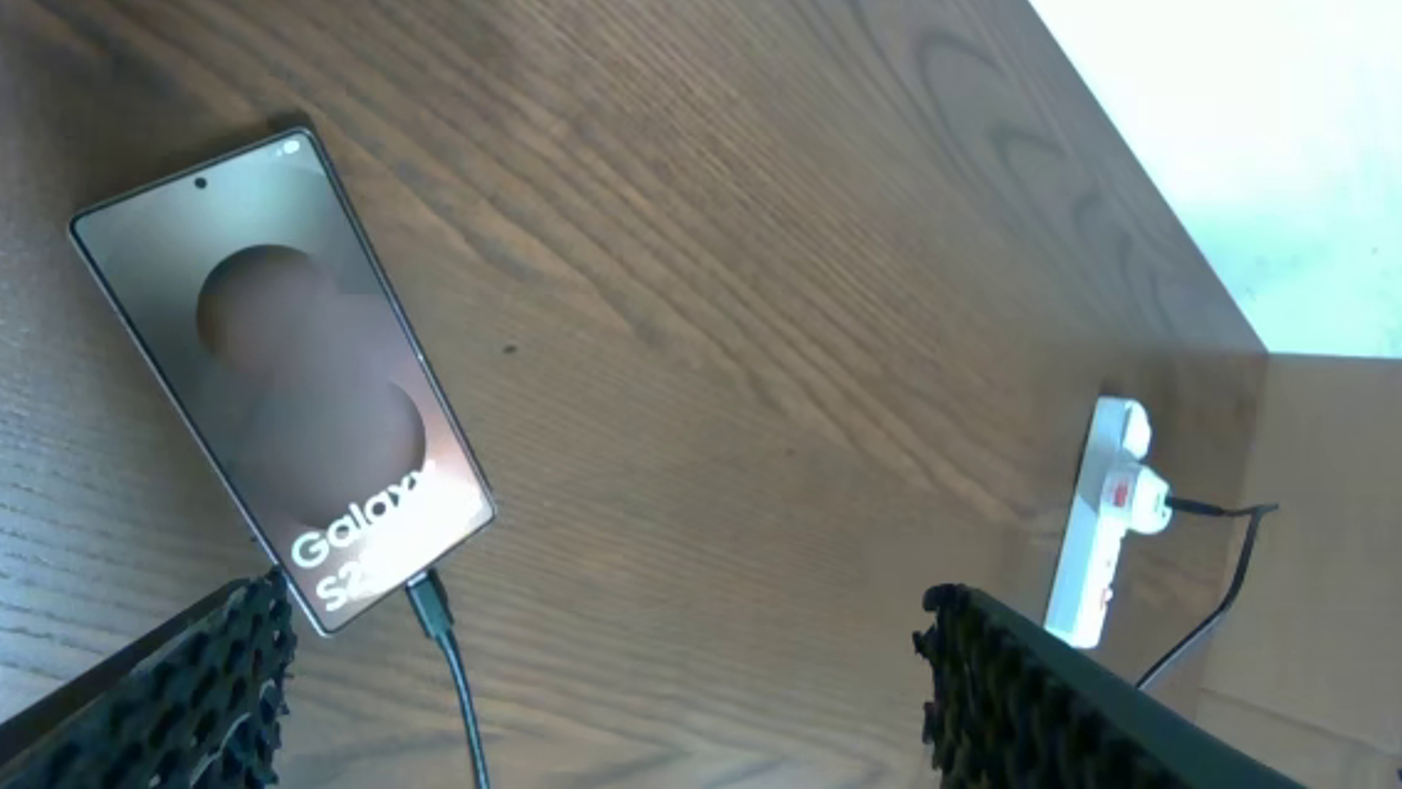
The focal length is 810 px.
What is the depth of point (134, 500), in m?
0.25
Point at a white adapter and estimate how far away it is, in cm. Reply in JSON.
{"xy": [1121, 490], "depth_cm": 63.8}
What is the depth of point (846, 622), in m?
0.48
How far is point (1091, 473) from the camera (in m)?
0.67
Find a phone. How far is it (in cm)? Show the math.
Pixel: (231, 258)
Opposite edges: (184, 171), (422, 568)
Size in pixels = sqrt((422 - 184)^2 + (568 - 171)^2) = 463 px
Real size: about 15.9 cm
Distance = focal length * real size / size in pixels = 810 * 15.9 / 463 = 27.8 cm
